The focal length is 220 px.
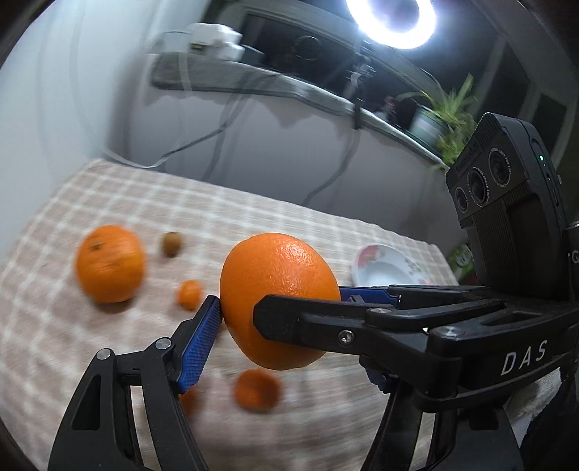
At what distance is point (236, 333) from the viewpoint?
3.88 inches

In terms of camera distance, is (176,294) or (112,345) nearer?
(112,345)

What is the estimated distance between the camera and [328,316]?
0.072 metres

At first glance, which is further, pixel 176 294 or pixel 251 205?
pixel 251 205

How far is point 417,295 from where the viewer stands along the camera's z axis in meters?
0.118

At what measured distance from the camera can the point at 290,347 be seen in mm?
92

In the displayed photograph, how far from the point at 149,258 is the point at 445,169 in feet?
1.884

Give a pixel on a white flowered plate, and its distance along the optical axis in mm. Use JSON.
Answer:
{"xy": [391, 270], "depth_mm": 321}

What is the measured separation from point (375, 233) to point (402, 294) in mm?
313

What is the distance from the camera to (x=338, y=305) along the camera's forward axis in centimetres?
7.1

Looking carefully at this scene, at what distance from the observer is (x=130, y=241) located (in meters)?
0.158

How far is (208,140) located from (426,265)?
1.786ft

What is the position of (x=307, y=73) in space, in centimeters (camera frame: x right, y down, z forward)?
(5.7, -43.8, 46.1)

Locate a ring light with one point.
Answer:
(392, 18)

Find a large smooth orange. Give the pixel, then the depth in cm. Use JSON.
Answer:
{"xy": [277, 269], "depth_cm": 9.8}

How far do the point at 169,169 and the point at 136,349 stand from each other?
17.50 inches

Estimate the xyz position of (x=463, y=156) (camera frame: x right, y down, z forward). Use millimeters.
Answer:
(106, -50, 94)

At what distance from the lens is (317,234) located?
1.124ft

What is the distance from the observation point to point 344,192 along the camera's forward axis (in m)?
0.551

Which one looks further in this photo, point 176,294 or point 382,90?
point 382,90
